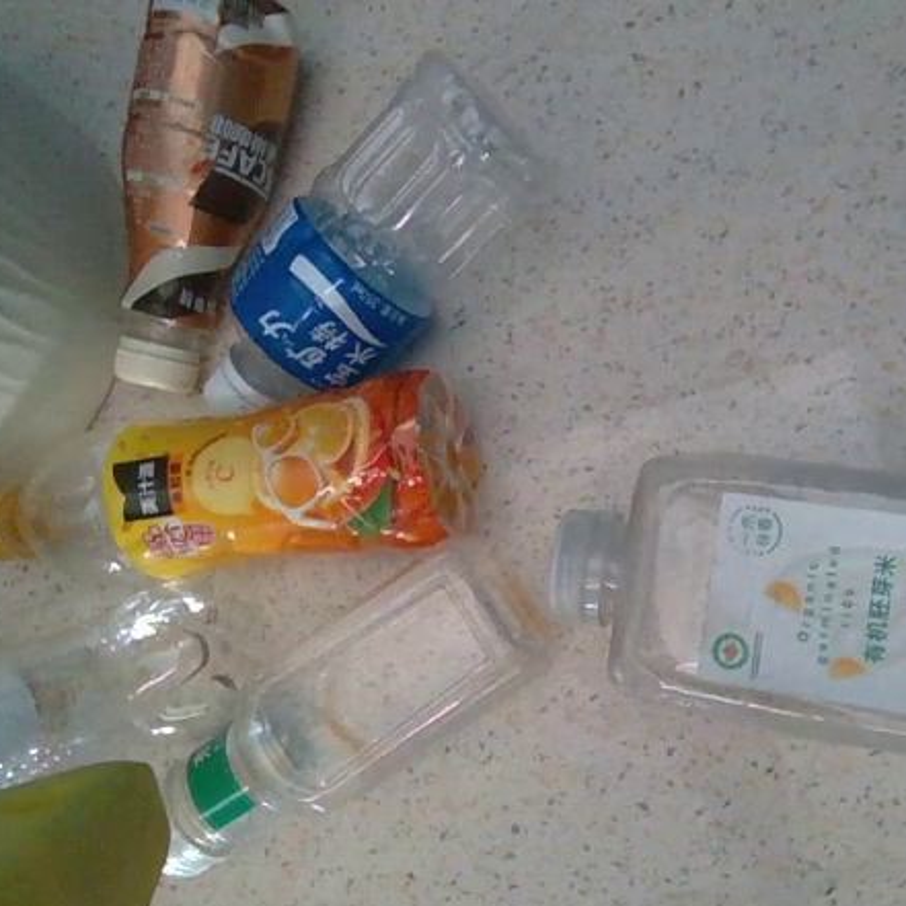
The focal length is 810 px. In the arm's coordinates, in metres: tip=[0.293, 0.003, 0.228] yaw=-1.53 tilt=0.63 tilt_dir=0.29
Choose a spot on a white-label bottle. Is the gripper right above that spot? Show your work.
White-label bottle: pixel (853, 605)
Going straight down, the gripper lands at: (652, 685)
Offset right in the image ≈ 0.062 m
Offset up in the image ≈ 0.024 m
Image right, in the arm's axes = (cos(yaw), sin(yaw)) = (cos(-1.53), sin(-1.53)) = (0.041, -0.999)
Image up, in the arm's axes = (-sin(yaw), cos(yaw)) = (0.999, 0.041)
Move = offset right * image right + offset up * image up = 0.062 * (0.041, -0.999) + 0.024 * (0.999, 0.041) = (0.027, -0.061) m
Target = tip + move = (0.293, 0.003) + (0.027, -0.061) = (0.320, -0.058) m
Length of the move = sqrt(0.027^2 + (-0.061)^2) = 0.067 m
Lined up (within 0.02 m)? 0.067 >= 0.02, so no
